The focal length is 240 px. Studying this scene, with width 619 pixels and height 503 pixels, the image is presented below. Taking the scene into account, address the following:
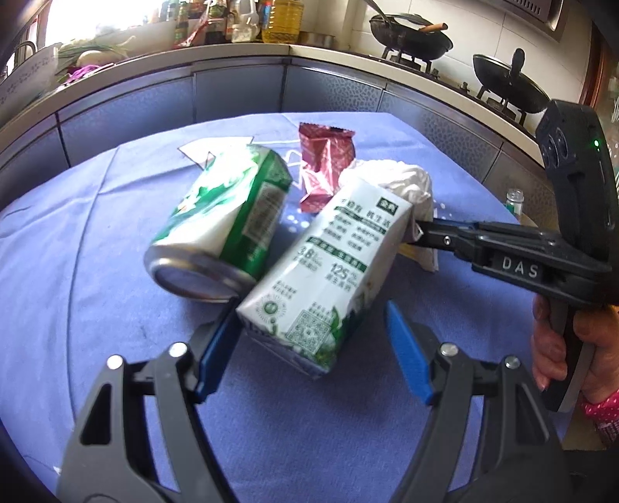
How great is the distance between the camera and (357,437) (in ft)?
0.32

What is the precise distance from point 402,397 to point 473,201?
246mm

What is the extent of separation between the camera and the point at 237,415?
96 mm

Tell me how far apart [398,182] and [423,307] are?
3.65 inches

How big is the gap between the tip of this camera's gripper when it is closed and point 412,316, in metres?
0.08

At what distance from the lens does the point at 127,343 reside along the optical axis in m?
0.10

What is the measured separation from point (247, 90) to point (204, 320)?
2.547ft

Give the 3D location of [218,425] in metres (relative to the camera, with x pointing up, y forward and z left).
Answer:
(-0.093, 0.089, 0.049)

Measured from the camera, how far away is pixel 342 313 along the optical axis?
0.323ft

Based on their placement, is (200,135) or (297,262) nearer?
(297,262)

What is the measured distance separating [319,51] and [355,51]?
563 mm

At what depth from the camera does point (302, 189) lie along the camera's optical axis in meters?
0.20

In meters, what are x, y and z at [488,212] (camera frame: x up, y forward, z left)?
(0.042, 0.243, -0.222)

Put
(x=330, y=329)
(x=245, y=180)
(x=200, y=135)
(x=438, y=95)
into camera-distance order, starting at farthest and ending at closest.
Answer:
(x=438, y=95), (x=200, y=135), (x=245, y=180), (x=330, y=329)

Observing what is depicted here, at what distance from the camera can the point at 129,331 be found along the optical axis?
109mm

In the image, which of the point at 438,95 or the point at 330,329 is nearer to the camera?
the point at 330,329

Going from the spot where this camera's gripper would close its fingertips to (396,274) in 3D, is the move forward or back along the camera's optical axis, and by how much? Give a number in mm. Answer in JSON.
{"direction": "forward", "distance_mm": 47}

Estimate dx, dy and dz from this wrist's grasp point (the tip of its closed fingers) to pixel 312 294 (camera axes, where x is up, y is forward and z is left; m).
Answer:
(0.014, -0.029, 0.000)

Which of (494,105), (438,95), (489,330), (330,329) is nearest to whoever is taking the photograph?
(330,329)

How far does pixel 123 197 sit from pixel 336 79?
2.362ft

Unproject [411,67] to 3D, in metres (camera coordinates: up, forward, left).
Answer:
(0.649, 0.639, -0.356)

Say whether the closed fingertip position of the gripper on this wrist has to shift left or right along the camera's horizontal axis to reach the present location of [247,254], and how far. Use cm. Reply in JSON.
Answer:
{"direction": "left", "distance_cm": 2.9}

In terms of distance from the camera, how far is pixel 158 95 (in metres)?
0.42

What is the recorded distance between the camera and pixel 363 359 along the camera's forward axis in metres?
0.13

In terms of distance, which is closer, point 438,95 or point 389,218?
point 389,218

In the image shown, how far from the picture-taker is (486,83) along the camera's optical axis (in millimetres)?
500

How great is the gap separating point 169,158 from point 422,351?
0.28 metres
